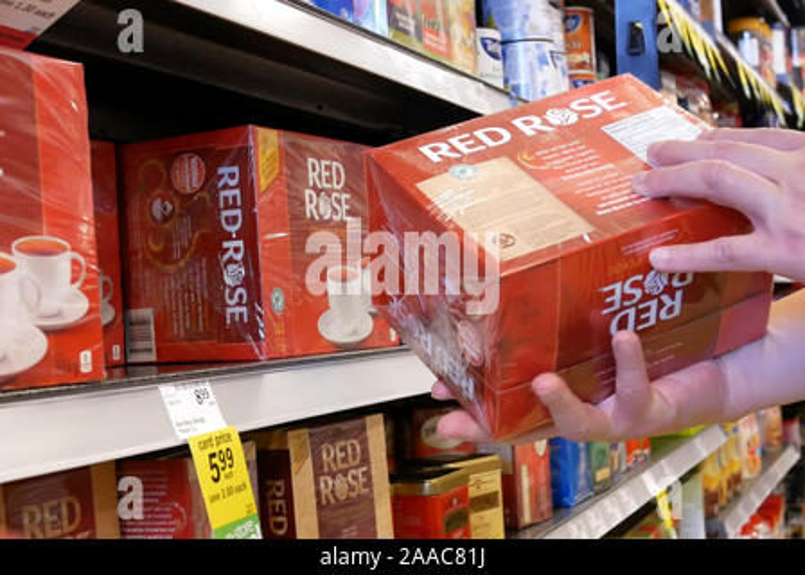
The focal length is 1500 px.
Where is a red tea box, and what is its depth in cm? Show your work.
Pixel: (550, 252)
Endpoints: (374, 238), (769, 277)
Apparent size = √((769 − 374)² + (277 − 238)²) = 397 px
True size ≈ 23.3 cm
Depth = focal length × true size ÷ apparent size = 1500 × 23.3 ÷ 397 = 88.0 cm
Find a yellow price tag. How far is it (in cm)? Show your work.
Pixel: (225, 484)
Endpoints: (211, 432), (241, 538)
Apparent size = √((241 − 211)² + (538 − 432)²) = 110 px
True size ≈ 7.2 cm
Depth = focal length × true size ÷ apparent size = 1500 × 7.2 ÷ 110 = 98.2 cm
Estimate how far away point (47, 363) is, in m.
0.90
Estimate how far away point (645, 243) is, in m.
0.86
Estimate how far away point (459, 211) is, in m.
0.85
